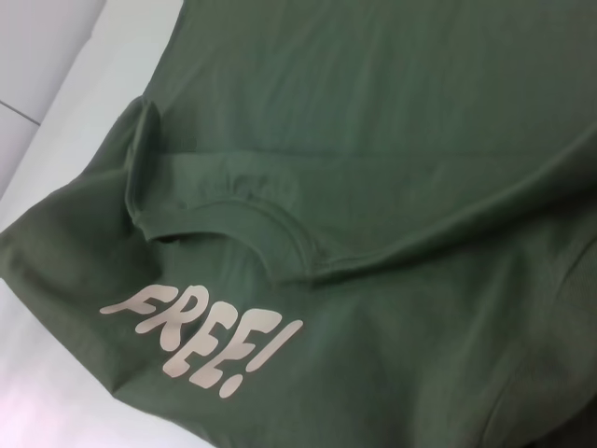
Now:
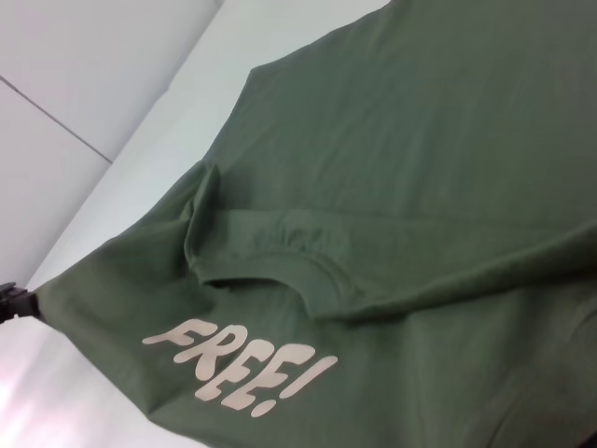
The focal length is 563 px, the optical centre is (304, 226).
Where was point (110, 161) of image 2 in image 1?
[38, 123]
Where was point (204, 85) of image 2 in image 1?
[128, 32]
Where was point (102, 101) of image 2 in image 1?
[18, 57]
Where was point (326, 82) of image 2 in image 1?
[257, 27]
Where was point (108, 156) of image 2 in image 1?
[35, 117]
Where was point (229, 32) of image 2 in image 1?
out of view
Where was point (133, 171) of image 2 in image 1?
[62, 135]
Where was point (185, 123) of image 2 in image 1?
[111, 78]
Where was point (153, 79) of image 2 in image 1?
[73, 27]
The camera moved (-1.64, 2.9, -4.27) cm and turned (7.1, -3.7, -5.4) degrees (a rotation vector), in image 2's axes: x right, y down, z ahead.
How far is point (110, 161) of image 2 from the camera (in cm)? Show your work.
Match in image 1: (38, 123)
Lens distortion: small
Corrected for the turn = (38, 123) rotated by (-7.1, 3.7, 5.4) degrees = (92, 174)
Shift in x = 92 - 110 = -18 px
Pixels from centre = 92 - 304 = -212 px
Depth = (focal length * move right - pixels from centre * move ahead) / shift = (563 * (-1.64) - (-212) * (-4.27)) / (-18) = (-923.32 - 905.24) / (-18) = -1828.56 / (-18) = 101.6 cm
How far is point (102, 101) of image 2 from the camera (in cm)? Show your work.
Match in image 1: (18, 57)
Lens distortion: small
Corrected for the turn = (18, 57) rotated by (-7.1, 3.7, 5.4) degrees = (83, 112)
Shift in x = 83 - 102 = -19 px
Pixels from centre = 83 - 304 = -221 px
Depth = (focal length * move right - pixels from centre * move ahead) / shift = (563 * (-1.64) - (-221) * (-4.27)) / (-19) = (-923.32 - 943.67) / (-19) = -1866.99 / (-19) = 98.3 cm
